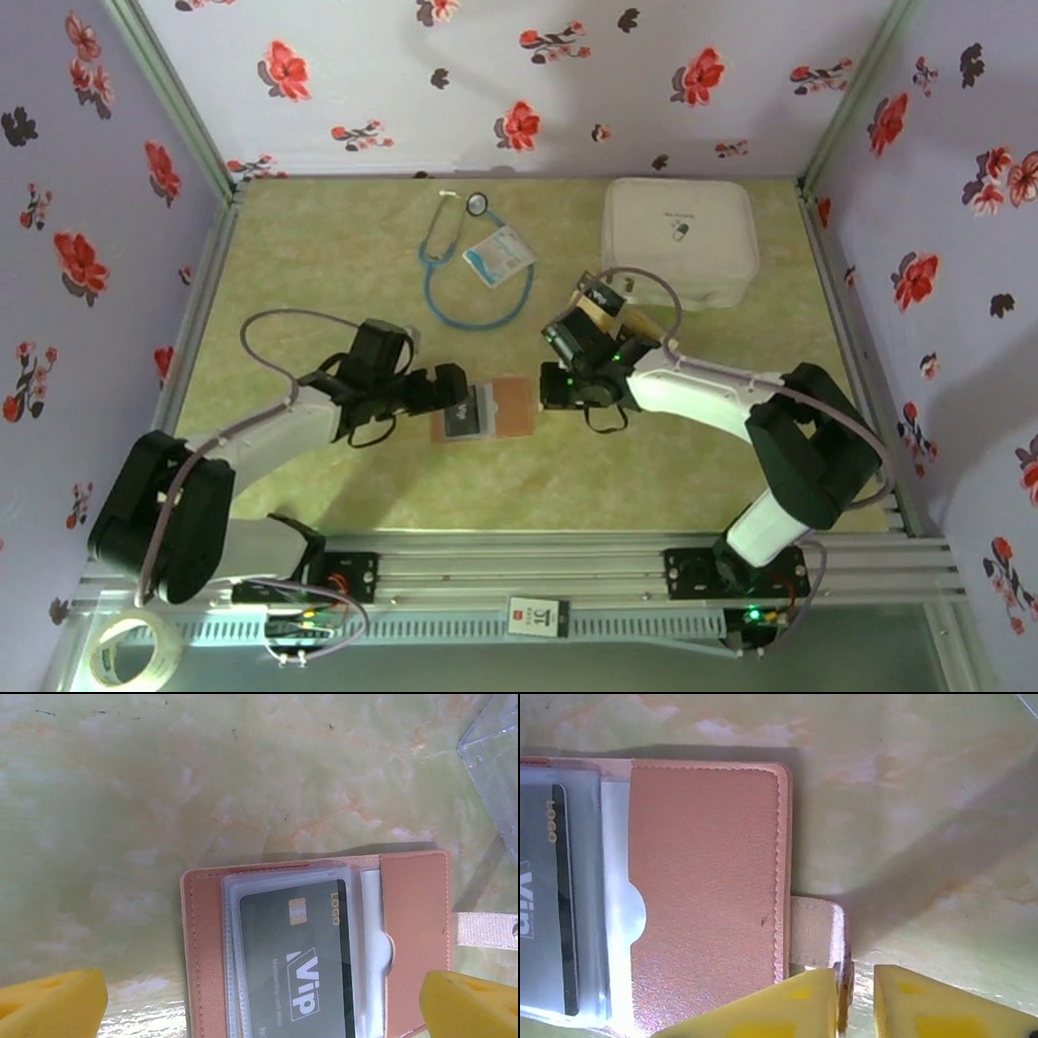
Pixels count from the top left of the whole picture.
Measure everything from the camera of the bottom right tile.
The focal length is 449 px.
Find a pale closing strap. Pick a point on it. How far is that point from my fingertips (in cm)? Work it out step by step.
Where the fingertips would meet: pixel (854, 987), depth ≈ 9.3 cm
Pale closing strap: pixel (819, 933), depth ≈ 13.9 cm
Ahead = object depth - fingertip depth = 13.9 - 9.3 = 4.6 cm
Right of the fingertips ≈ -1.0 cm
Down from the fingertips ≈ 0.1 cm
Straight-line distance = sqrt(ahead^2 + right^2 + down^2) = sqrt(4.6^2 + (-1.0)^2 + 0.1^2) = 4.7 cm
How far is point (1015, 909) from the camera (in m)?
0.12
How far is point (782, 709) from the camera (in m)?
0.14
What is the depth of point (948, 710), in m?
0.12
